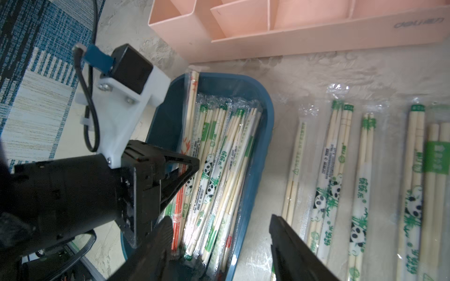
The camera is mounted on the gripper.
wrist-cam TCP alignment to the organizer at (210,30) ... 1.9 cm left, 11.6 cm up
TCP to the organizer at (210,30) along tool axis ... 19.8 cm
